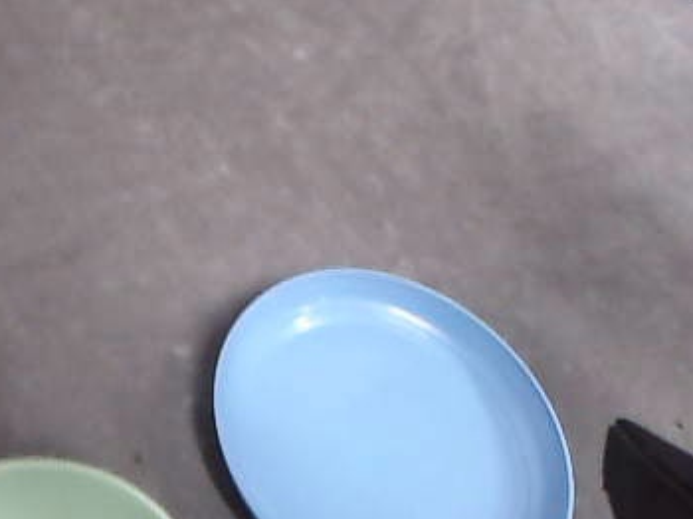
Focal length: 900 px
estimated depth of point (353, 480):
466 mm
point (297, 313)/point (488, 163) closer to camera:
point (297, 313)
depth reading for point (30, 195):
511 mm
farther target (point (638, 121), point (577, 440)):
point (638, 121)
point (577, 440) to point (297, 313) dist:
184 mm
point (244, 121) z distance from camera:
625 mm
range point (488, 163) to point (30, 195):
350 mm
